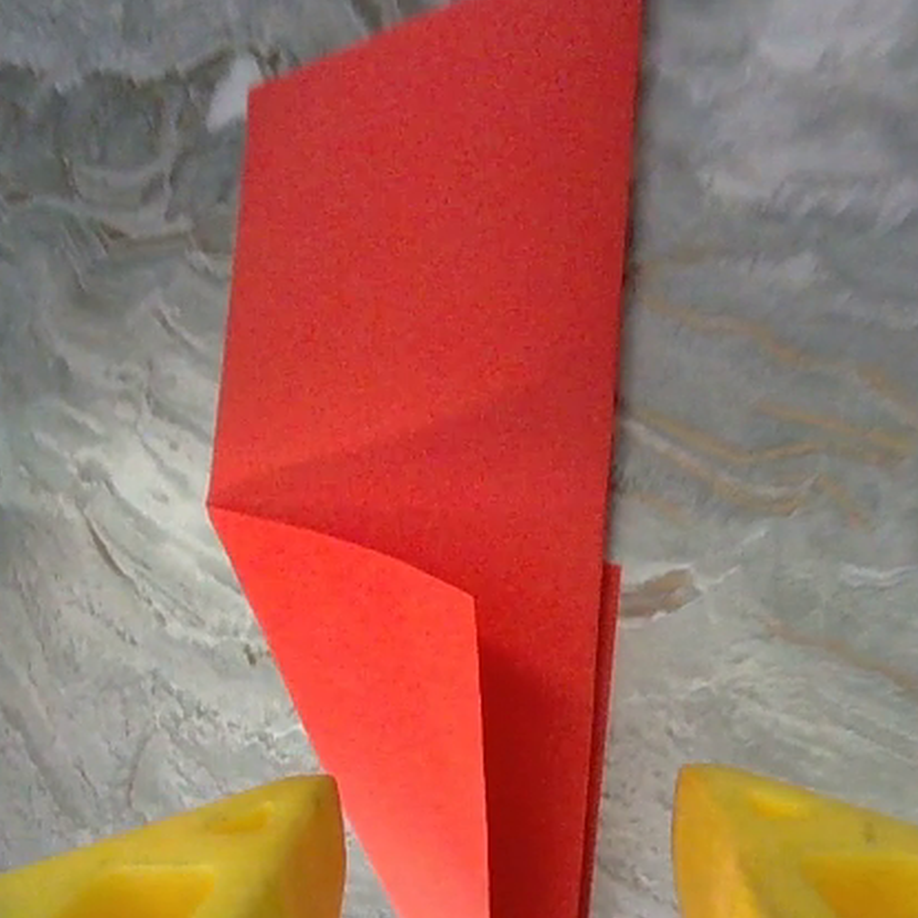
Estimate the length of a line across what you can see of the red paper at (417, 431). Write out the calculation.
Real size: about 16.5 cm
Edges: (398, 912), (435, 14)
Size in pixels = sqrt((435 - 398)^2 + (912 - 14)^2) = 899 px
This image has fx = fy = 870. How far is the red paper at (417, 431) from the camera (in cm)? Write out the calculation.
Depth = focal length * real size / size in pixels = 870 * 16.5 / 899 = 16.0 cm
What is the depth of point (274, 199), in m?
0.19
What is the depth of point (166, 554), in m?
0.20
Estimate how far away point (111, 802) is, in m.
0.20
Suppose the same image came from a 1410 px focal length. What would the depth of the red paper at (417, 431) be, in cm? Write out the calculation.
Depth = focal length * real size / size in pixels = 1410 * 16.5 / 899 = 25.9 cm
